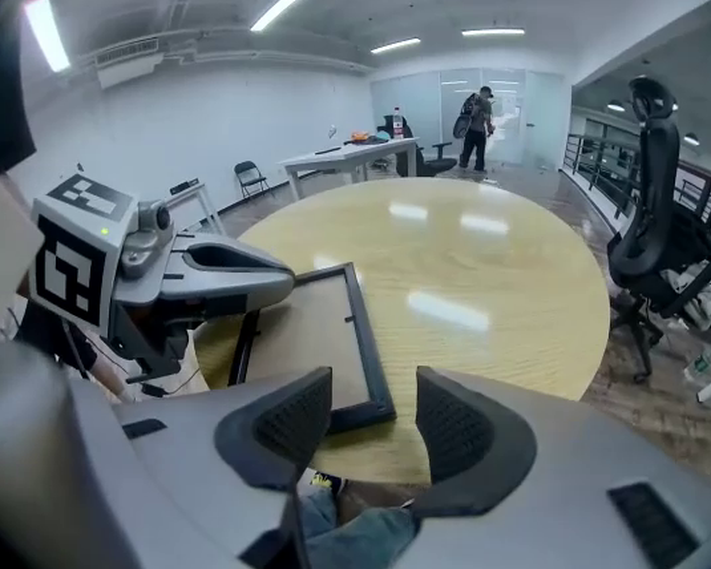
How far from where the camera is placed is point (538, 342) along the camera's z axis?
0.385 ft

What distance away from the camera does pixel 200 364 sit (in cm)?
16.4

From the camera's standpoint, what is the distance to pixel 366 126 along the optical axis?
5.192 metres

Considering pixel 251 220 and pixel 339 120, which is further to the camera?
pixel 339 120

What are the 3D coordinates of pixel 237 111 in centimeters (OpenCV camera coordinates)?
(-241.1, -330.0, 282.3)

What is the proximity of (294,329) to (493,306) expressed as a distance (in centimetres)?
17.7

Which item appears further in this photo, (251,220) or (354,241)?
(251,220)

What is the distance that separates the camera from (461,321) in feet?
0.495

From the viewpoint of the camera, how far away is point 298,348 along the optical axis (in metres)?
0.159

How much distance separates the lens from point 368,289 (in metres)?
0.203

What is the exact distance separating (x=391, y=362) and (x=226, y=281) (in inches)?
5.16

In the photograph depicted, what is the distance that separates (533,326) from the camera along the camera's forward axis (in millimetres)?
128

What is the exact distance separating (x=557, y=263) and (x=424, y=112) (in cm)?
647.3

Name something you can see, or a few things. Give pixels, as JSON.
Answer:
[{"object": "black office chair", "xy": [654, 217]}]

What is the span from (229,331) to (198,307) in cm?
7.7

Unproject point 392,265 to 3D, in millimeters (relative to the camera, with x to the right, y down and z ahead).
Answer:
(42, -22, 223)

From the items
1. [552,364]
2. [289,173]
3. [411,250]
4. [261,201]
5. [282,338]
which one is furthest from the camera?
[261,201]

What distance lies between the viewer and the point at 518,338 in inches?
4.94
